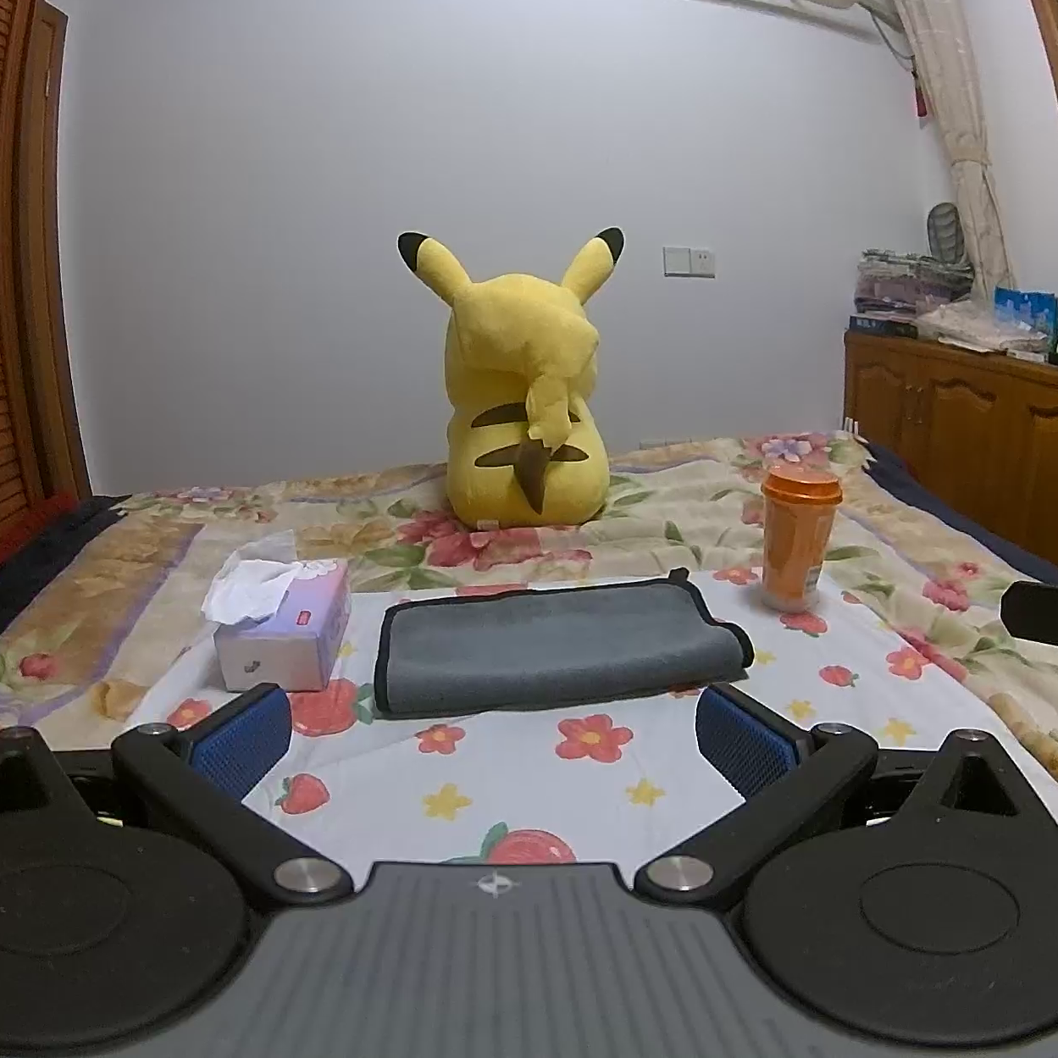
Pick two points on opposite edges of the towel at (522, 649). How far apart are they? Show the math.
Real size ≈ 29.7 cm
Endpoints: (374, 667), (735, 625)
Apparent size = √((735 − 374)² + (667 − 625)²) = 363 px
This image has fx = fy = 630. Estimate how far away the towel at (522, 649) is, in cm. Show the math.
Distance from the camera = focal length × real size ÷ apparent size = 630 × 29.7 ÷ 363 = 51.5 cm
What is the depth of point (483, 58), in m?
1.454
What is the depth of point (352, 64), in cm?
142.0
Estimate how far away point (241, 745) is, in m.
0.115
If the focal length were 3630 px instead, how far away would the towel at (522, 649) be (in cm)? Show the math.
Distance from the camera = focal length × real size ÷ apparent size = 3630 × 29.7 ÷ 363 = 297.0 cm
